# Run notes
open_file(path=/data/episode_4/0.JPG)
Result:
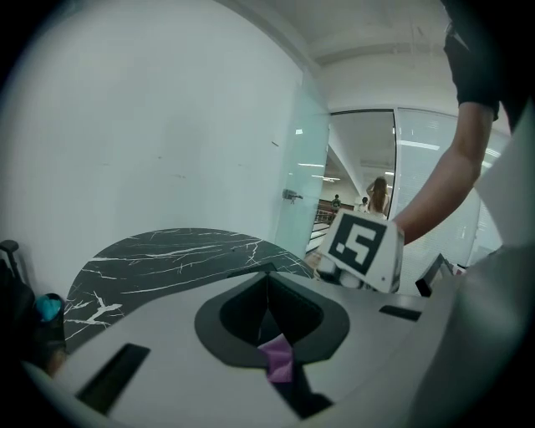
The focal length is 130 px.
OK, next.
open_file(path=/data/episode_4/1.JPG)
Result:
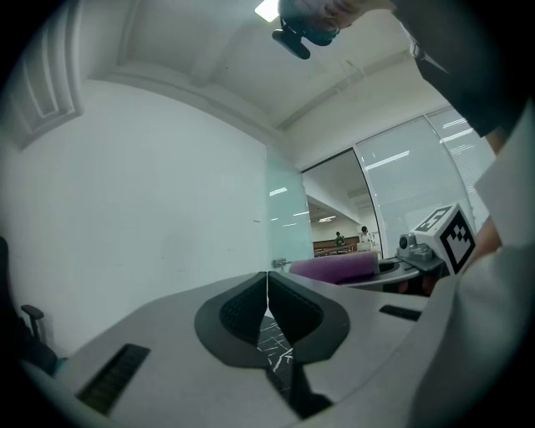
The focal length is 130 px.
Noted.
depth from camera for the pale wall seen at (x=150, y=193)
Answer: 652 millimeters
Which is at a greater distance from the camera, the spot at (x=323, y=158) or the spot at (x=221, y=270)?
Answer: The spot at (x=323, y=158)
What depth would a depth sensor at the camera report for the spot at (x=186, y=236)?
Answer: 766 millimeters
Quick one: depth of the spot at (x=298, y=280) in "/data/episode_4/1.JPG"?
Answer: 88 millimeters
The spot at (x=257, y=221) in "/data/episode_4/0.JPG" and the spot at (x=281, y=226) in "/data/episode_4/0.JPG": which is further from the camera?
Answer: The spot at (x=281, y=226) in "/data/episode_4/0.JPG"
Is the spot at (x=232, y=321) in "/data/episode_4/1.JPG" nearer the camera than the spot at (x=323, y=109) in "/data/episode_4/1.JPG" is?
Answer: Yes
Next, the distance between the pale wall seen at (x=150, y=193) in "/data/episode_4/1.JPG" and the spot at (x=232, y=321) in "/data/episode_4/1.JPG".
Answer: 968 millimeters
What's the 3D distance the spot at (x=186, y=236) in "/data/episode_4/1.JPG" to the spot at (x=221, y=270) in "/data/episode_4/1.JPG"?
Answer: 360 millimeters
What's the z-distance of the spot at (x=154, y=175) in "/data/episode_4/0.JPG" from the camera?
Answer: 485 millimeters
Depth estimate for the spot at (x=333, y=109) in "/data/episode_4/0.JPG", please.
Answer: 1401 millimeters
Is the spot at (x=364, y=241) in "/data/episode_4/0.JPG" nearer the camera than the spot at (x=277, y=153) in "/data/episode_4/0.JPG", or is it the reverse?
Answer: The spot at (x=364, y=241) in "/data/episode_4/0.JPG"
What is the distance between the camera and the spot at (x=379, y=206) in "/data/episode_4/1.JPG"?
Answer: 1182 millimeters
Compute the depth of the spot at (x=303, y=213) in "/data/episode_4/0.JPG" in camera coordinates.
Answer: 1468 millimeters
